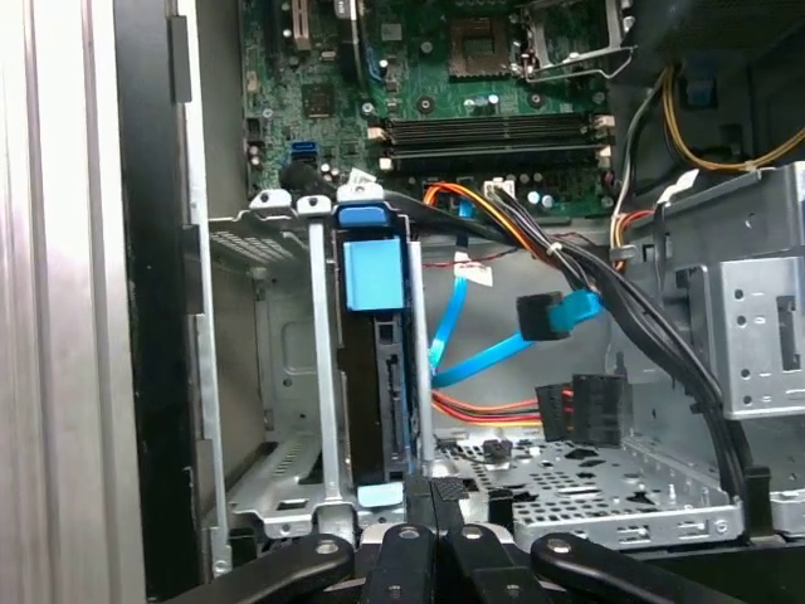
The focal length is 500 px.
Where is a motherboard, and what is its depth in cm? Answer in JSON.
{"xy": [415, 93], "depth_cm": 33.4}
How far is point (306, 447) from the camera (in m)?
0.29
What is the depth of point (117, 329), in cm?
34.2
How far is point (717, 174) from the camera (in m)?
0.30
